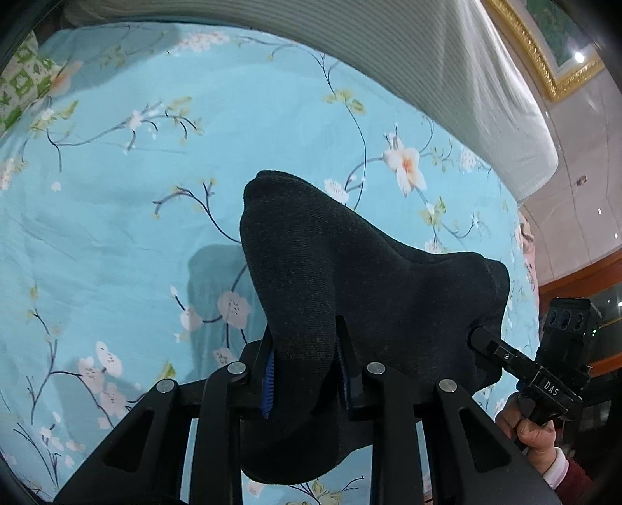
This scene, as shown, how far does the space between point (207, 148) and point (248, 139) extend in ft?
0.155

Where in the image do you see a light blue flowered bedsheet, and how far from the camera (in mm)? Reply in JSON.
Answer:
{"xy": [116, 214], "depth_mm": 157}

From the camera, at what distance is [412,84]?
0.340 m

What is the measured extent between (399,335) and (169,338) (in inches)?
6.56

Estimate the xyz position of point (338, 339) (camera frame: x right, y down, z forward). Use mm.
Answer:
(14, 36, 106)

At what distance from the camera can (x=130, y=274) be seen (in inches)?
6.04

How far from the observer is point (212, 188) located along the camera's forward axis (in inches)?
8.07

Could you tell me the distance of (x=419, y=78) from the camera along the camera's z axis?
12.71 inches

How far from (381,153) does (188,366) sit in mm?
367

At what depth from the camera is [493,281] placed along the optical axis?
0.173 m

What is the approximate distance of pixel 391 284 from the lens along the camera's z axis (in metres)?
0.152

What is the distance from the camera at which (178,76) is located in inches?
7.85

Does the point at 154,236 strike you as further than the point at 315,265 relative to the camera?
Yes

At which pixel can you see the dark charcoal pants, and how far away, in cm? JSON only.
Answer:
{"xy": [350, 280], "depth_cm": 14.1}

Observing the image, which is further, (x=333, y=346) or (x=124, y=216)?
(x=124, y=216)

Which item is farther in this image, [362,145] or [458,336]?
[362,145]

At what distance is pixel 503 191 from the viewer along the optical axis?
0.539 metres

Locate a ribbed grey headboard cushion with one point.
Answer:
[428,58]

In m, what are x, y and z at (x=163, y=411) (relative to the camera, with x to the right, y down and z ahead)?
(-0.044, 0.046, 0.052)

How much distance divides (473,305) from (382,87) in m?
0.392
